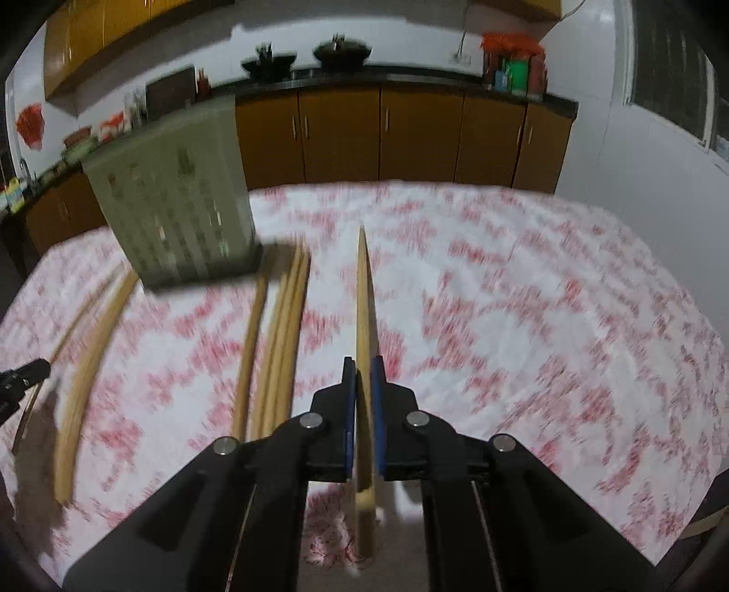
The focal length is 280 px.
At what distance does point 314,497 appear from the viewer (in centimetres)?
11.4

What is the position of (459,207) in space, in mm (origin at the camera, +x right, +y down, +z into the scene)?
(124, -114, 328)

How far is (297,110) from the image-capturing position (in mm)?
1078

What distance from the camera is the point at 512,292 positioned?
8.57 inches

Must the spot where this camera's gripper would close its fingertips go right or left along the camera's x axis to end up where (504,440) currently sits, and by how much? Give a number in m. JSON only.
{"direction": "right", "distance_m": 0.036}

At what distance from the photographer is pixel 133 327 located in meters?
0.188

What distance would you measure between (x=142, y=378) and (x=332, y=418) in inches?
6.98

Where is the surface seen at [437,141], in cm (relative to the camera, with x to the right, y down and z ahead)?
(38.2, -79.6, 124.1)

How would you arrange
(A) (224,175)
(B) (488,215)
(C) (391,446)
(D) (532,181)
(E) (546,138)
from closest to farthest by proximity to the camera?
(C) (391,446) → (A) (224,175) → (B) (488,215) → (E) (546,138) → (D) (532,181)

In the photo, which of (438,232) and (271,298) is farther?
(438,232)

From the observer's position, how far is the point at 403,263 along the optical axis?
0.804ft

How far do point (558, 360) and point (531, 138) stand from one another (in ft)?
5.322

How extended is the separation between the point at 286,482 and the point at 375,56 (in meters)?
2.010

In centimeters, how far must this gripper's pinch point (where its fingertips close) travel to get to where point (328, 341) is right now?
6.1

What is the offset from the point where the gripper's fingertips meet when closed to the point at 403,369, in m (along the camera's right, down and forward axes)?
(0.024, 0.008, 0.040)

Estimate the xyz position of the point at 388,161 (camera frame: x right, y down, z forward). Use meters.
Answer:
(0.132, -0.692, 1.312)

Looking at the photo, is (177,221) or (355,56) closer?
(177,221)

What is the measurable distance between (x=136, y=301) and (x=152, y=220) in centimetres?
9.4

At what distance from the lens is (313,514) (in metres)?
0.107

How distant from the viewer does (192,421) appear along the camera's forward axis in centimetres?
13.9

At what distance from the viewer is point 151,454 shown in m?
0.118

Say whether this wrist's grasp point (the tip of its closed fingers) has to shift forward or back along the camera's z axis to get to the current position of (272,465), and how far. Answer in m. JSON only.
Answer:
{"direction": "back", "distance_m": 0.076}

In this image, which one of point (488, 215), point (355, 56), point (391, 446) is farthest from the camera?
point (355, 56)

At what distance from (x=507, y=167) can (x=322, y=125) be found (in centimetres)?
104.6

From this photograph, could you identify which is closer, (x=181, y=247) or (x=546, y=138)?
(x=181, y=247)

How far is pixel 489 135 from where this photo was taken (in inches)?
47.43

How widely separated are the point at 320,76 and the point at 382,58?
575mm
